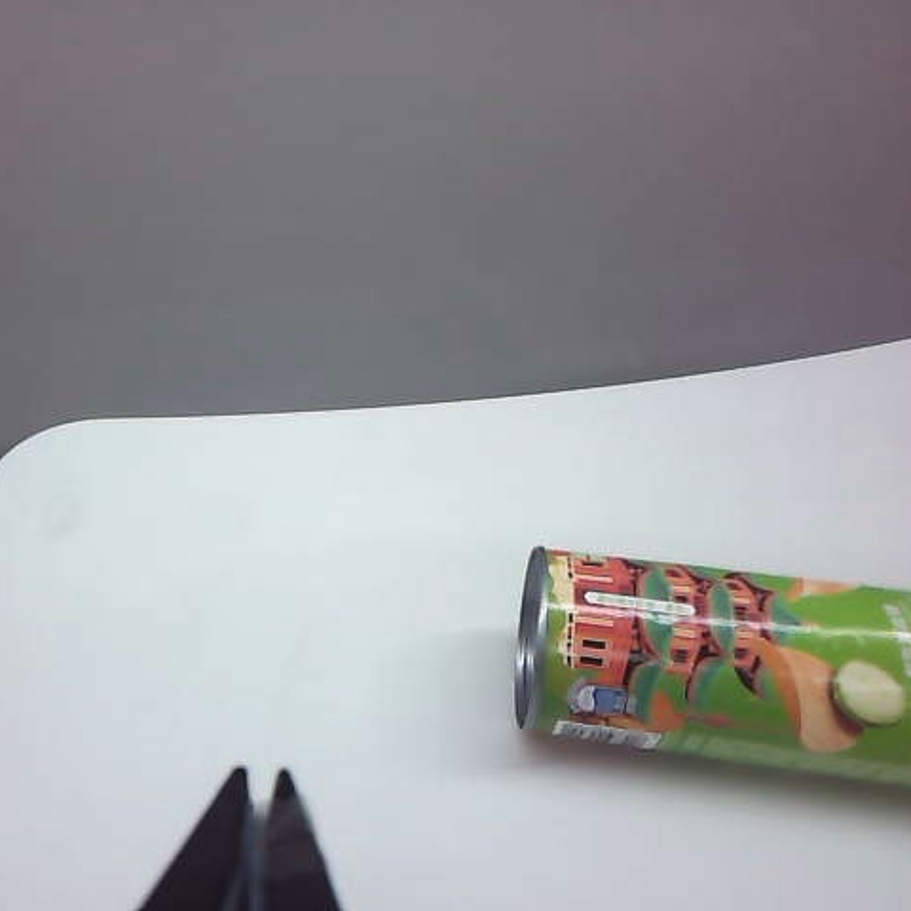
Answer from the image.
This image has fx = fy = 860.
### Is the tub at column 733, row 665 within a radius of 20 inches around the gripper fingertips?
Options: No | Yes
Yes

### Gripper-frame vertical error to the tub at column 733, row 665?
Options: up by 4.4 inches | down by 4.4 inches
down by 4.4 inches

